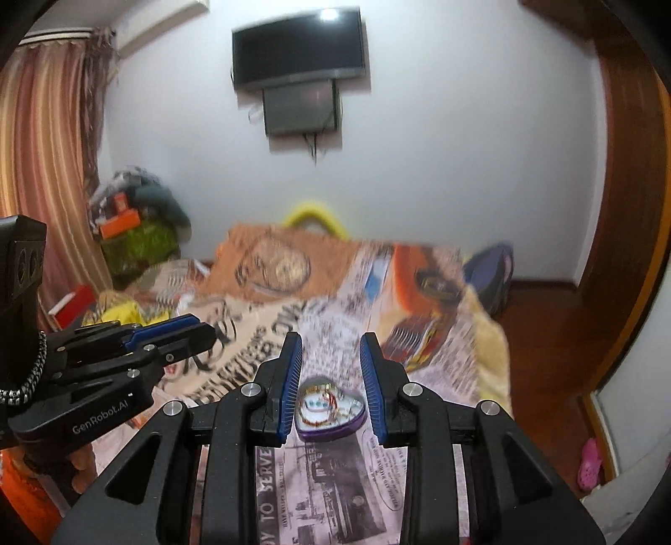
[request] how about the spot at pixel (234, 251), is it farther than 2000 mm from the camera
True or false?
[reply] false
[request] What's the depth of the spot at pixel (247, 337) in this frame? Reply in plain English.
[reply] Roughly 469 mm.
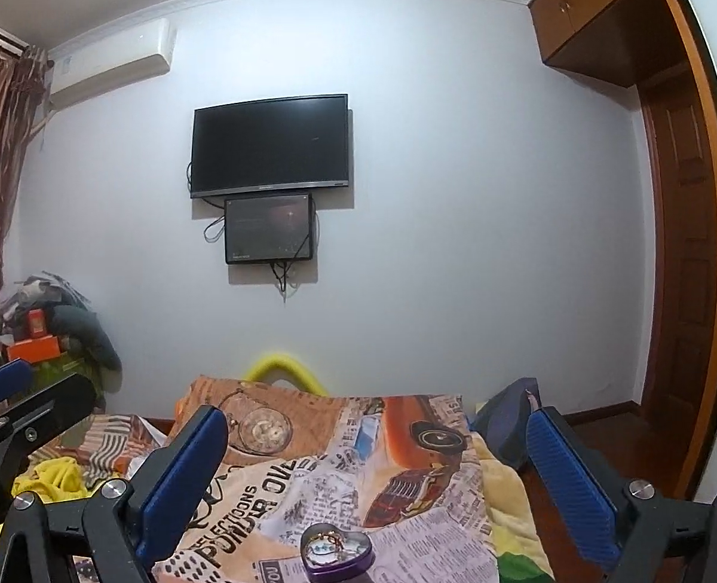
[request] how about the spot at pixel (245, 200), is it farther than 1000 mm from the camera
True or false?
[reply] true
[request] What's the depth of the spot at pixel (667, 183) in this frame? Reply in plain English.
[reply] Roughly 1418 mm.
